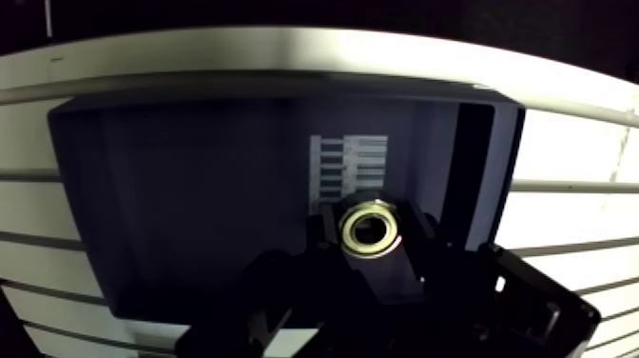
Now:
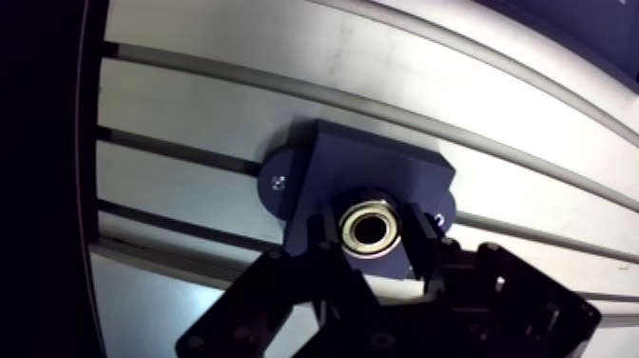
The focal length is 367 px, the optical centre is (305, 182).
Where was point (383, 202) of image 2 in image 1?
moved
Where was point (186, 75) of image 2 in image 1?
[66, 337]
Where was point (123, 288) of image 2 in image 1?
out of view
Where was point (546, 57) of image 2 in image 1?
hidden
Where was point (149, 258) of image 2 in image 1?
out of view
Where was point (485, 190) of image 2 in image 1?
out of view
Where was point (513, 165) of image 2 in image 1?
out of view
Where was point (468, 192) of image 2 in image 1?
out of view
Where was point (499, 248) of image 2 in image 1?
on the gripper
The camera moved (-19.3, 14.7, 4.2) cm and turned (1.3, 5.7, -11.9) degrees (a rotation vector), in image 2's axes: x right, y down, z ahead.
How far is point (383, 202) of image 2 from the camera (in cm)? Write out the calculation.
Match in image 1: it moved, so can't triangulate
Depth ≈ 17.3 cm
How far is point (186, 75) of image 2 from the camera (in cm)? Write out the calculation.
Match in image 1: (66, 337)
Lens distortion: too large to triangulate
Depth ≈ 17.8 cm
